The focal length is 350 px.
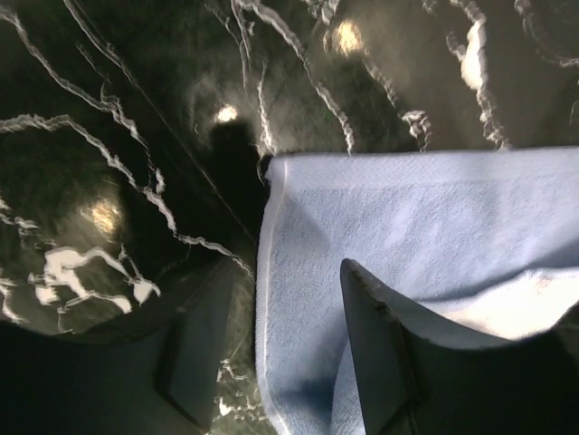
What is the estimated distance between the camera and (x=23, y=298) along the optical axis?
5.14 inches

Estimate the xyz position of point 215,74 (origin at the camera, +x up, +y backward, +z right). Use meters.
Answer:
(0.052, -0.126, -0.027)

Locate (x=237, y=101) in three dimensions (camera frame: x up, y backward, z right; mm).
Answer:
(44, -131, -20)

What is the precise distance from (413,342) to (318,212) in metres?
0.096

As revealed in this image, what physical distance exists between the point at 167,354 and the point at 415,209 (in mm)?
136

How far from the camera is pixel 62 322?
138 mm

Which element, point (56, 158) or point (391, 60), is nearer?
point (56, 158)

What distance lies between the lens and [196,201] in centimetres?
13.9

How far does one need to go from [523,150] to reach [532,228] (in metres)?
0.050

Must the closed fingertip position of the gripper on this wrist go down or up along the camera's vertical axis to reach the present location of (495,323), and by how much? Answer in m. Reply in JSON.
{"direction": "down", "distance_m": 0.044}

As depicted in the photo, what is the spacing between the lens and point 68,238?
0.422ft

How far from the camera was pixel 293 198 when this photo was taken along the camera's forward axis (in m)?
0.150

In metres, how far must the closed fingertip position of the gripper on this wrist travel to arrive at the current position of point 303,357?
0.058

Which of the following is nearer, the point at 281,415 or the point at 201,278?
the point at 201,278

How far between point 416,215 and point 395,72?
6.8 centimetres

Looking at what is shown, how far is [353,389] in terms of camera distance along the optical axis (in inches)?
6.89

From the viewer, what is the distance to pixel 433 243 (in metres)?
0.184

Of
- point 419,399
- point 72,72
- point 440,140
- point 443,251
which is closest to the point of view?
point 419,399

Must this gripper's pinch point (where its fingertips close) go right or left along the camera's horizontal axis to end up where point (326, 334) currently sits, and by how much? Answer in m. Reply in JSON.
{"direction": "right", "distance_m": 0.020}

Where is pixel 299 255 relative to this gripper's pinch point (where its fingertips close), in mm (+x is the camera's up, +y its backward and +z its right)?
(4, -11, 6)

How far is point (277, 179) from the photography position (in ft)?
0.477

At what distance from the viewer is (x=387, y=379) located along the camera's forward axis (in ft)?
0.263

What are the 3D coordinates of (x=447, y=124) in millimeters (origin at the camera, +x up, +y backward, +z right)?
(45, -165, 73)

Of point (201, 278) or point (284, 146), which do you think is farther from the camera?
point (284, 146)

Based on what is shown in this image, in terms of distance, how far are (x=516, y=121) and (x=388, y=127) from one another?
0.075 metres

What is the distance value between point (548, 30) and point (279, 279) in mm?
172

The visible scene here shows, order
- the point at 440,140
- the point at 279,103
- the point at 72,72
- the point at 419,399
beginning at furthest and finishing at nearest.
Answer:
the point at 440,140
the point at 279,103
the point at 72,72
the point at 419,399
